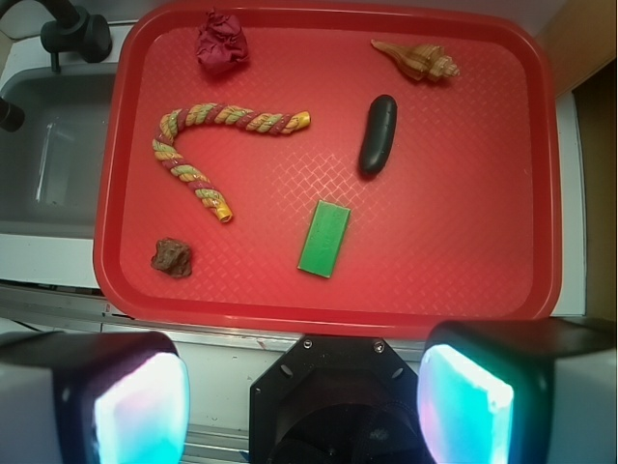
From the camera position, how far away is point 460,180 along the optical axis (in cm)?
29.3

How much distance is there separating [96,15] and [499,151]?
1.398 feet

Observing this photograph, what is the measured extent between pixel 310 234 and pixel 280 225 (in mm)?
31

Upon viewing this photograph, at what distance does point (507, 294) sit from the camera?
28.2 cm

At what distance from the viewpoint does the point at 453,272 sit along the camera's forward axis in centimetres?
28.6

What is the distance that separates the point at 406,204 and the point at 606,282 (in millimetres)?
206

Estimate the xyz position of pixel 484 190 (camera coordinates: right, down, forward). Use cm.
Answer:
(17.9, -4.3, 29.2)

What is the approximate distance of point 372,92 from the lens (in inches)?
11.96

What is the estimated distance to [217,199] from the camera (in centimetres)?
28.2

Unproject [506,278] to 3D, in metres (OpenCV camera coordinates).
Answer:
(0.196, 0.039, 0.283)

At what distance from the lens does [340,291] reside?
28.7 cm

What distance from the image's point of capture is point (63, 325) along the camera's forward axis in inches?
11.84

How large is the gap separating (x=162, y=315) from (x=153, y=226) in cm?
8.3

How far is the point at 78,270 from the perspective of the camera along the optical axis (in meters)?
0.306

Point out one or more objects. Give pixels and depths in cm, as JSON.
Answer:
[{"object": "sink", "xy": [47, 155], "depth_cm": 32.7}]
